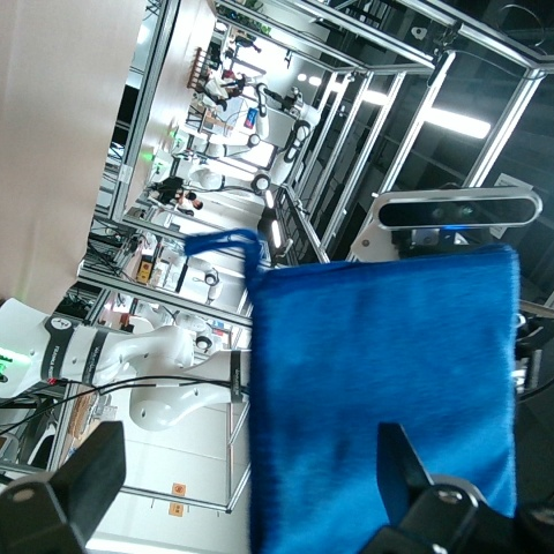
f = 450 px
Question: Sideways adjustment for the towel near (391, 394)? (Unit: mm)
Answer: right by 57

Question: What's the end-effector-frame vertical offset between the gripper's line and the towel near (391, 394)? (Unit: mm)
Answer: up by 13

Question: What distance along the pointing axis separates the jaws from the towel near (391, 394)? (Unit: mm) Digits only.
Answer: 25

